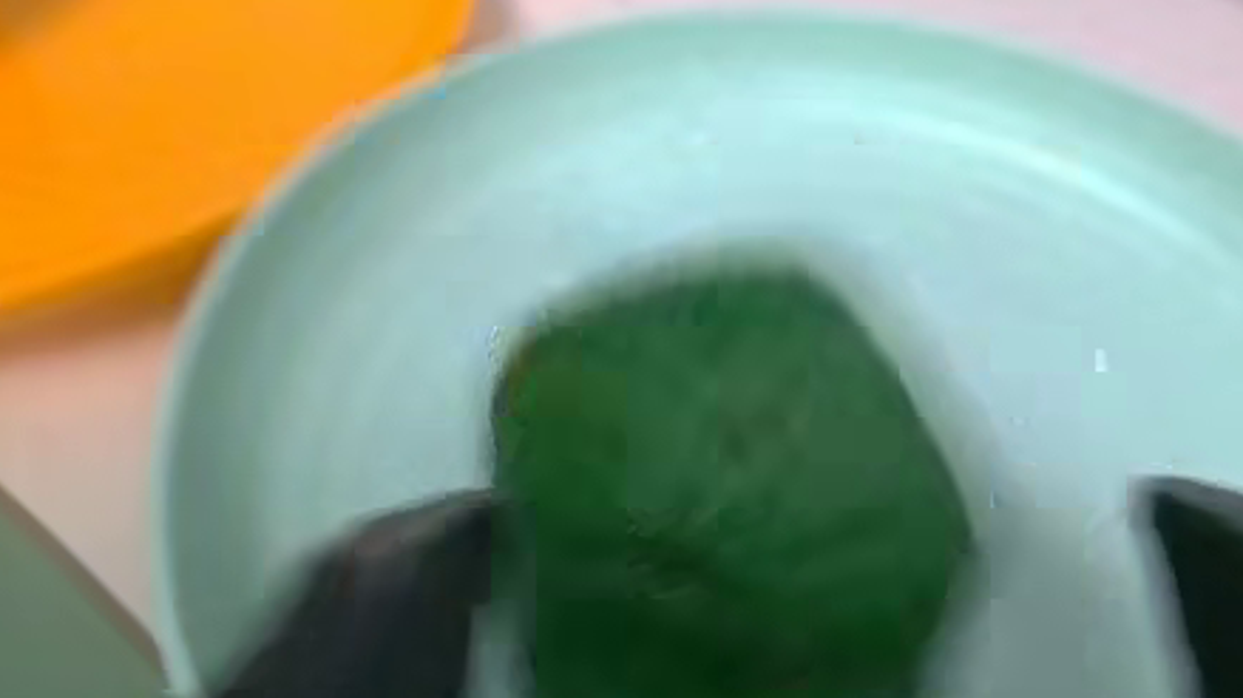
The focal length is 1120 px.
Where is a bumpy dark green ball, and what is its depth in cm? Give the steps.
Position in the image: (730, 526)
Edges: (521, 583), (959, 502)
Span in the image = √((959 - 521)² + (583 - 502)²) = 445 px
Physical span ≈ 4.4 cm
Distance = focal length × physical span / span in the image = 1120 × 4.4 / 445 = 11.1 cm
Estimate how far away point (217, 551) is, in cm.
13.1
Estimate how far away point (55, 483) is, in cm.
15.5
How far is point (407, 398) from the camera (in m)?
0.17
